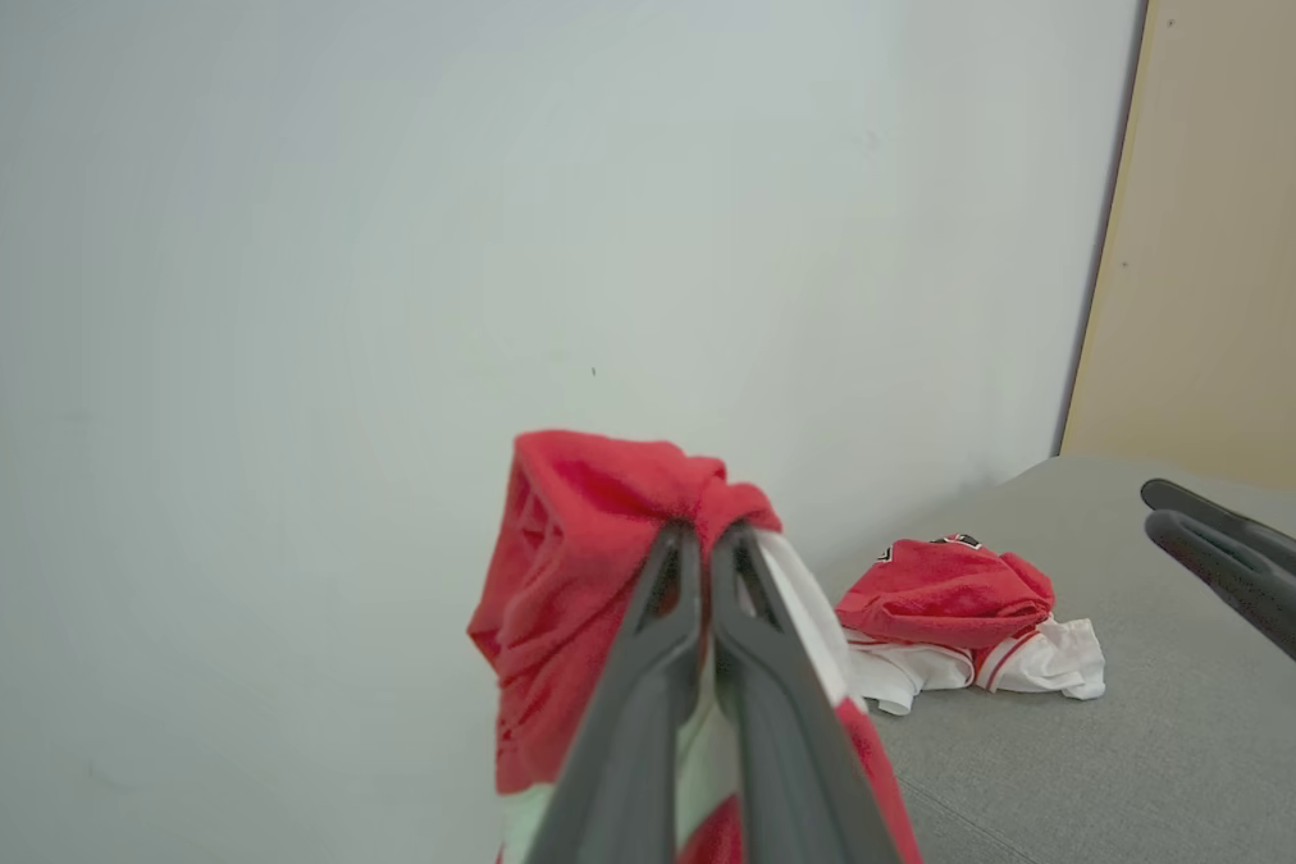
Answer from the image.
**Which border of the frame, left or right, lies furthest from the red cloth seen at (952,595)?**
Left.

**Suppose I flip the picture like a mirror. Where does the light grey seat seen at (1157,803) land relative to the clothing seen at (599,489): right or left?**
Left.

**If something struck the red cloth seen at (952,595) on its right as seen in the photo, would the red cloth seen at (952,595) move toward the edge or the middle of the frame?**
The middle.

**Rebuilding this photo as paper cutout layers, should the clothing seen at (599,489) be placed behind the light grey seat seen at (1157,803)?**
No.

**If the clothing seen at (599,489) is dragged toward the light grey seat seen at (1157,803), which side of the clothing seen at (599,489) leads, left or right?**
Right.

